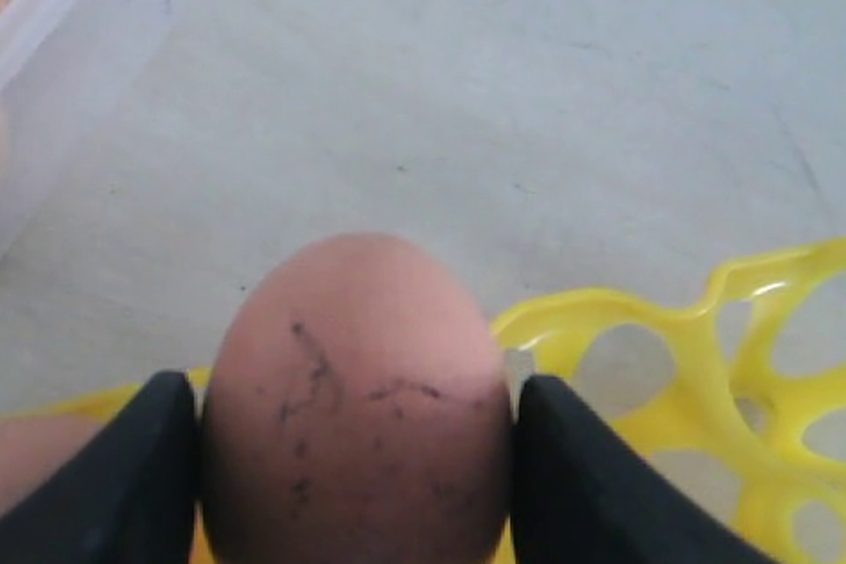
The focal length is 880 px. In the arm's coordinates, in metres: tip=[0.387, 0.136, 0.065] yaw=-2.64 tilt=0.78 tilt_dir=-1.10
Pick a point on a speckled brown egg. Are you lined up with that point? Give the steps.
Speckled brown egg: pixel (356, 457)
Going straight down, the gripper lands at: (356, 435)
Offset right in the picture: about -0.001 m
Offset up in the picture: about -0.006 m
Picture right, in the arm's axes = (cos(yaw), sin(yaw)) = (cos(-2.64), sin(-2.64)) = (-0.877, -0.481)
Picture up, in the arm's axes = (-sin(yaw), cos(yaw)) = (0.481, -0.877)
Move = offset right * picture right + offset up * picture up = -0.001 * (-0.877, -0.481) + (-0.006) * (0.481, -0.877) = (-0.002, 0.006) m
New position = tip + move = (0.387, 0.136) + (-0.002, 0.006) = (0.385, 0.142) m
Length of the move = sqrt((-0.002)^2 + 0.006^2) = 0.006 m
Lined up (within 0.02 m)? 0.006 < 0.02, so yes
